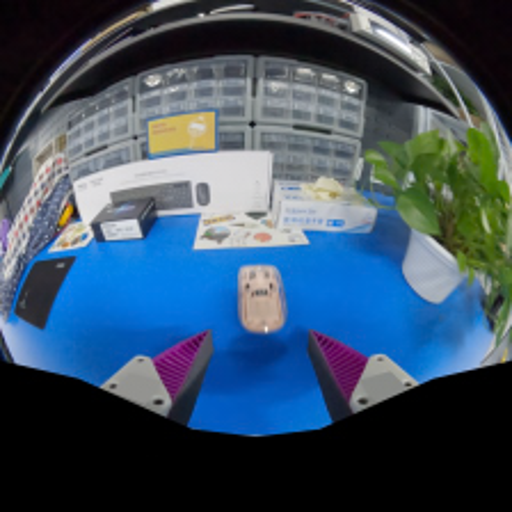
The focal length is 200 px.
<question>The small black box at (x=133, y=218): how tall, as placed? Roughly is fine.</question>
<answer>It stands 6 centimeters high.</answer>
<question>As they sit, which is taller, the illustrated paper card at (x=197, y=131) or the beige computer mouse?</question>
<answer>The illustrated paper card is taller.</answer>
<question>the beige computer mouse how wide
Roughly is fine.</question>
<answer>It's about 6 centimeters across.</answer>
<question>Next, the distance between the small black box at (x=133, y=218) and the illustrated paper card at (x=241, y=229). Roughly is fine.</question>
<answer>Around 22 centimeters.</answer>
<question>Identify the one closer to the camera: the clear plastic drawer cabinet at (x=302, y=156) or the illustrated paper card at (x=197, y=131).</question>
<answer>The illustrated paper card is closer to the camera.</answer>
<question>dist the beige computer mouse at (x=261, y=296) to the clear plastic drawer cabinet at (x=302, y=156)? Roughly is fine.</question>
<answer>About 37 centimeters.</answer>
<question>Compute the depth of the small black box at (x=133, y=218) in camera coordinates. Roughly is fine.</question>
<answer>That's 33 centimeters.</answer>
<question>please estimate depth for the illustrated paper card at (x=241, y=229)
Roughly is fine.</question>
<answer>Close to 40 centimeters.</answer>
